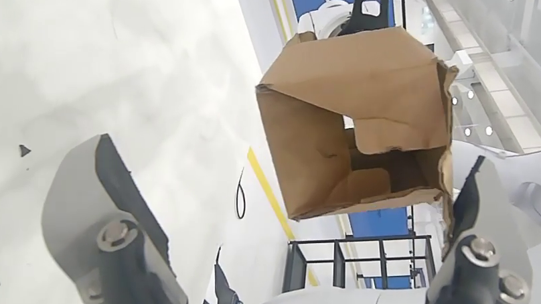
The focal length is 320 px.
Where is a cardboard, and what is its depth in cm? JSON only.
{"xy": [381, 79], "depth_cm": 14.3}
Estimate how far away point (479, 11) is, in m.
6.111
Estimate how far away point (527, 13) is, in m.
5.012
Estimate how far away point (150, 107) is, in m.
0.333
